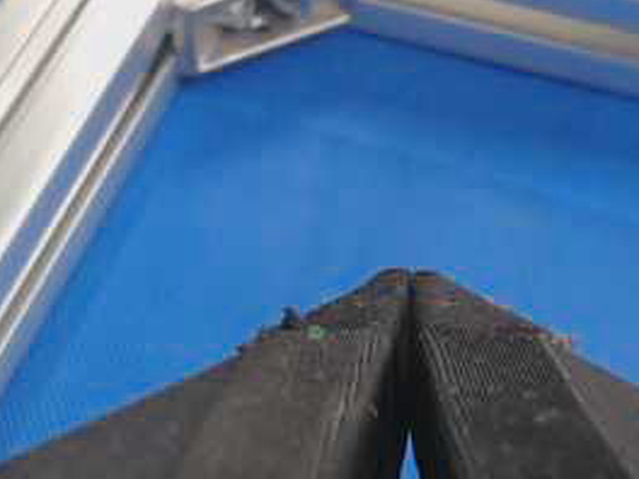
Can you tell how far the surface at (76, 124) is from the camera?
28.5 cm.
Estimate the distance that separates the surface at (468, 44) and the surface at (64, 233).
9.8 cm.
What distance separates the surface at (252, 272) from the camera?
29.5 cm.
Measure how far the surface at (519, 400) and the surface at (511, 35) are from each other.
23.0 cm.
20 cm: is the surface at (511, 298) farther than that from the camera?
Yes.
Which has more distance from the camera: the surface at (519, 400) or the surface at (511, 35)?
The surface at (511, 35).
